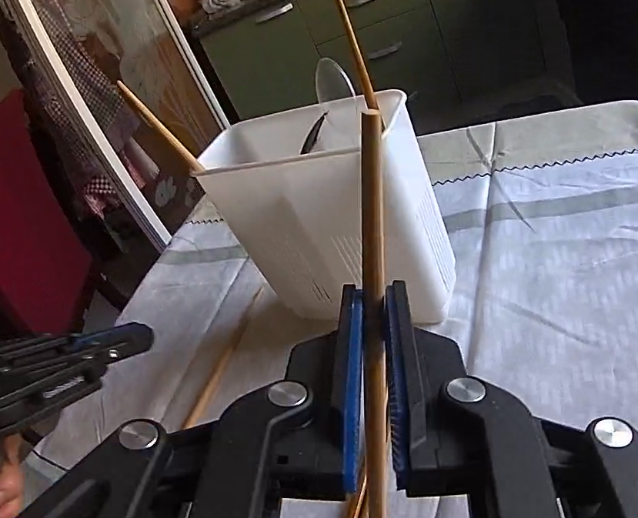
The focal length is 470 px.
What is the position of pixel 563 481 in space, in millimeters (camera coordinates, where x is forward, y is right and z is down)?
(63, 37, 37)

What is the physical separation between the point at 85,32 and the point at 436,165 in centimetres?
96.3

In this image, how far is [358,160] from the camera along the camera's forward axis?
238 millimetres

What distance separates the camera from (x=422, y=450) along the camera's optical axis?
0.232ft

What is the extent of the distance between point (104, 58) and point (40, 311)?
65.3 cm

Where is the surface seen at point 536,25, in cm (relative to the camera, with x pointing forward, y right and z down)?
(155.7, 85.2, -90.3)

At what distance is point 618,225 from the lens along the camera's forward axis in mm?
312

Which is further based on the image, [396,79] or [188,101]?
[396,79]

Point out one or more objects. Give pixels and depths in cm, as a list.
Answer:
- chopstick [373, 219]: 13.3 cm

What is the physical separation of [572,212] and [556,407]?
0.173 meters

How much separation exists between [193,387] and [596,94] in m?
1.530

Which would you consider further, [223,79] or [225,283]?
[223,79]

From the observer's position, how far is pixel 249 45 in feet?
5.346

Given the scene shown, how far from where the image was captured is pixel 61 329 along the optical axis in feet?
3.692

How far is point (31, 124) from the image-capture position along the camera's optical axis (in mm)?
1185

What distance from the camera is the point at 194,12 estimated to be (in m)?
1.681

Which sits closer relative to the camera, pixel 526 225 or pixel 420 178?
pixel 420 178

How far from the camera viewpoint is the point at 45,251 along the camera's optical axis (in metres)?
1.128
